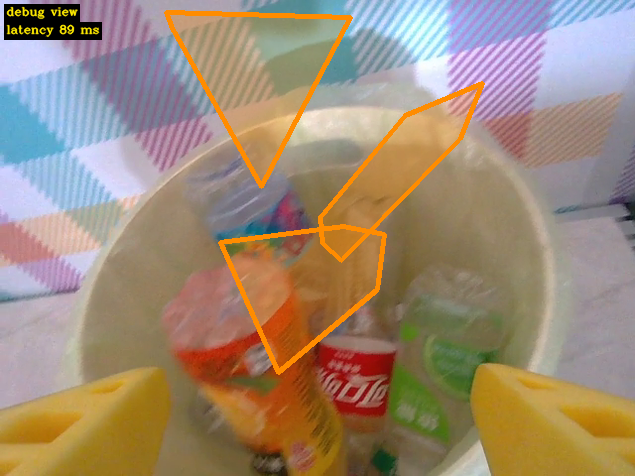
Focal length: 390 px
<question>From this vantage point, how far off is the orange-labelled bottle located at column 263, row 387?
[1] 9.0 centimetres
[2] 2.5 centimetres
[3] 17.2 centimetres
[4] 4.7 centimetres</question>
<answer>[3]</answer>
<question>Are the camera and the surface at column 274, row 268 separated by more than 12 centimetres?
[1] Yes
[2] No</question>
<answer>[1]</answer>
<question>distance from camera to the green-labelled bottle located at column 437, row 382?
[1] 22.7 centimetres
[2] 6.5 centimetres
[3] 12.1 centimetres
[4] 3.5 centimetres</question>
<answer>[1]</answer>
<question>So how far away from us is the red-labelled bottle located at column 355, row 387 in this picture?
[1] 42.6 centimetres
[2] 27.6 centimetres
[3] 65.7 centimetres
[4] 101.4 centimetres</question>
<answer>[2]</answer>
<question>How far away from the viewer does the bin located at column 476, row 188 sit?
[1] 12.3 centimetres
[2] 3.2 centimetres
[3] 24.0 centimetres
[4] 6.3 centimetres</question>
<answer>[3]</answer>
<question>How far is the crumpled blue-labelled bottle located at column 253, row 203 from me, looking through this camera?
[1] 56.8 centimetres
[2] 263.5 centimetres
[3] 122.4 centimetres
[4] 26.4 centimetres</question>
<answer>[4]</answer>
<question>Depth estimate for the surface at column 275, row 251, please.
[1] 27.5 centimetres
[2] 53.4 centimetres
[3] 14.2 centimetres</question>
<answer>[1]</answer>
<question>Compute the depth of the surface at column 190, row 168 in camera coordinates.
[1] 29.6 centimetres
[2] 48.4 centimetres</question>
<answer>[1]</answer>
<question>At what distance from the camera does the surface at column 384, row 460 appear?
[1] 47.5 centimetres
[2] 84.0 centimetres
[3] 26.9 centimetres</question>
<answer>[3]</answer>
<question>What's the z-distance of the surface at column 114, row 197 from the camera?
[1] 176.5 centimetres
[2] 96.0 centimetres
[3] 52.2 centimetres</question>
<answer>[3]</answer>
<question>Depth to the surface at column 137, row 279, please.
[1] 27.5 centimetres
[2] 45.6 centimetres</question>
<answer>[1]</answer>
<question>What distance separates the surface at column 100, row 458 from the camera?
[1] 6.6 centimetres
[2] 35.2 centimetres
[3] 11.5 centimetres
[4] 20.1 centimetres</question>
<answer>[1]</answer>
